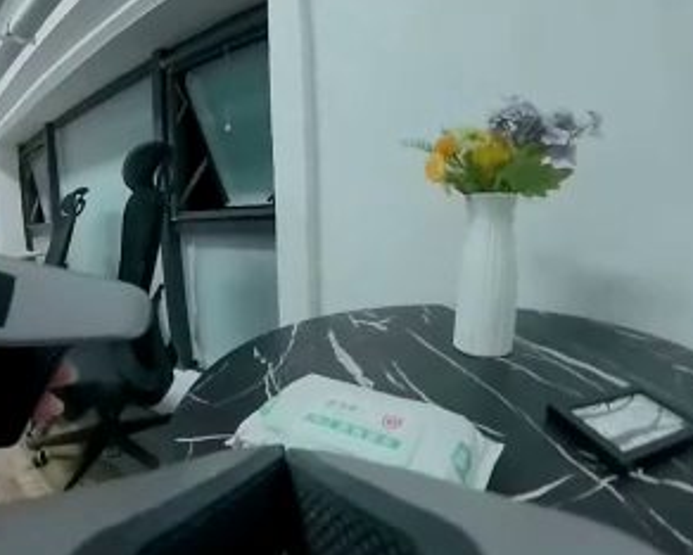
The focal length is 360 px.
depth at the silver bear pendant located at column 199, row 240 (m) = Silver bear pendant not visible
